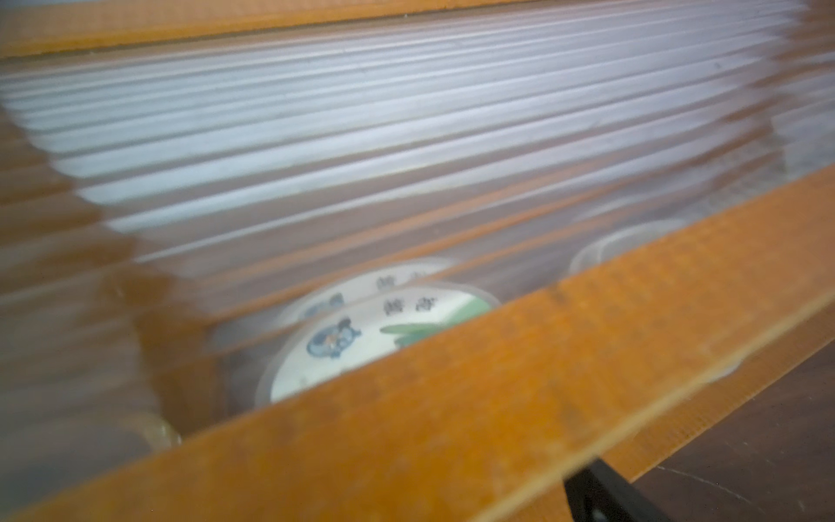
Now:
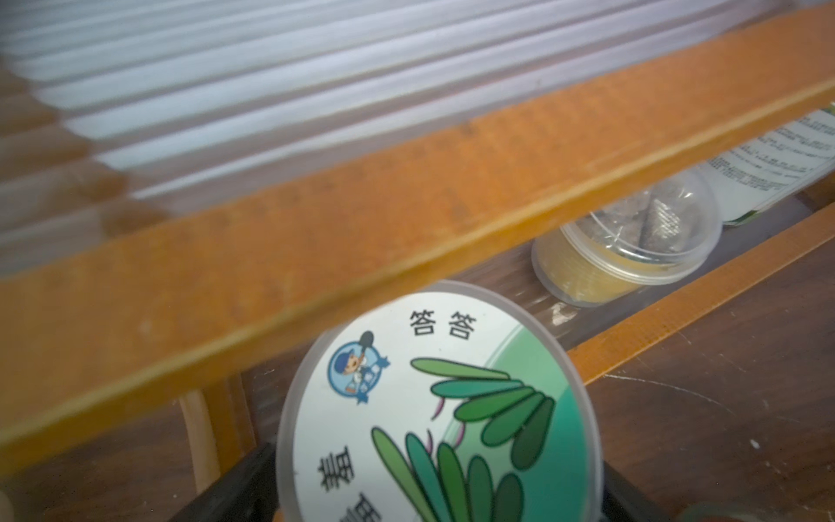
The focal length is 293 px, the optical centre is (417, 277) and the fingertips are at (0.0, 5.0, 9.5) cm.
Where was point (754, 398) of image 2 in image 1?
[787, 497]
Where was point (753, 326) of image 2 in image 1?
[776, 412]
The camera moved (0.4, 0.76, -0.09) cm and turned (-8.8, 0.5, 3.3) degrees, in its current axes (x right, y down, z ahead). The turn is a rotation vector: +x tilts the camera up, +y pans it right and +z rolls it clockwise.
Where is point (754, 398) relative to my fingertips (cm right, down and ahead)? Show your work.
In image 1: (787, 497)
Lens distortion: small, but non-square pixels can throw off triangulation
Estimated depth ≈ 18.6 cm
Right of the camera ≈ 21.5 cm
Down from the camera ≈ 7.1 cm
From the fingertips = (right, down, depth) - fingertips = (21.5, 7.1, 18.6) - (0.0, 5.0, 9.5) = (21.5, 2.1, 9.1) cm
Between the fingers? no
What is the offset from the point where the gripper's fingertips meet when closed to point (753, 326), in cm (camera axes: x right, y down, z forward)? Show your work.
In image 1: (776, 412)
Lens distortion: small, but non-square pixels can throw off triangulation
Estimated depth ≈ 20.4 cm
Right of the camera ≈ 23.5 cm
Down from the camera ≈ 3.1 cm
From the fingertips = (right, down, depth) - fingertips = (23.5, 3.1, 20.4) - (0.0, 5.0, 9.5) = (23.5, -1.9, 10.9) cm
Between the fingers? no
